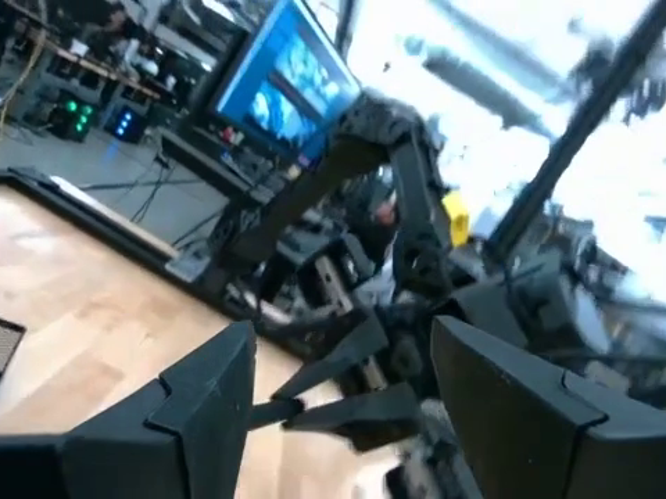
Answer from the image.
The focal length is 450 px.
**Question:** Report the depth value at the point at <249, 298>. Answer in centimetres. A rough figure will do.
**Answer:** It's roughly 79 cm from the lens.

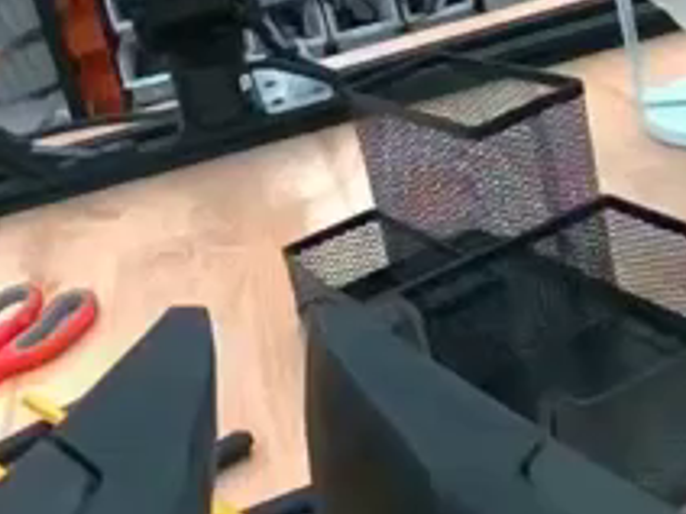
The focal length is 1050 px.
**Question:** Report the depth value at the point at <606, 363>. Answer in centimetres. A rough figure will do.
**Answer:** It's roughly 42 cm from the lens.

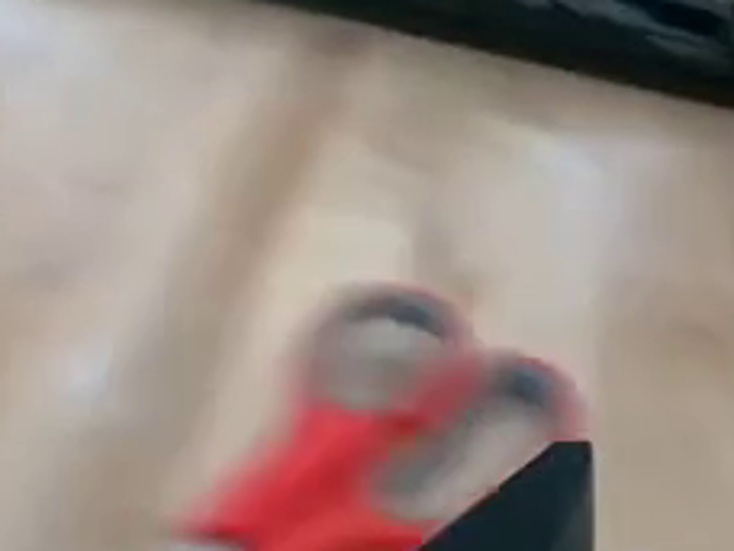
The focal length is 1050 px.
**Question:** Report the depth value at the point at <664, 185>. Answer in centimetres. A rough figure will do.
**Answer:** It's roughly 36 cm from the lens.

